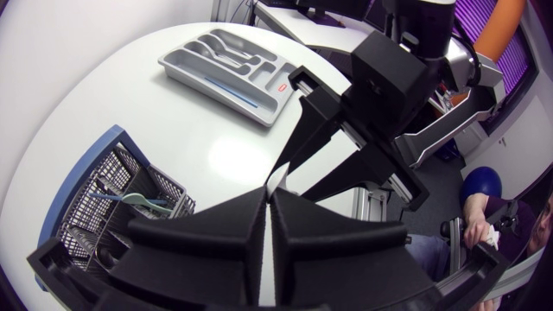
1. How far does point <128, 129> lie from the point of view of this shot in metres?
0.368 meters
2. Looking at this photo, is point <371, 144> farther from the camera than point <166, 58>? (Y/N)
N
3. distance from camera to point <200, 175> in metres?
0.363 meters
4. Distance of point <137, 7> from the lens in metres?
0.494 meters
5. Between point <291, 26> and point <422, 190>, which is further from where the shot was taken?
point <291, 26>
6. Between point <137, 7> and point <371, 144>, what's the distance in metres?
0.857 meters
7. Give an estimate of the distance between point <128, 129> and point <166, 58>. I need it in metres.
0.223 meters
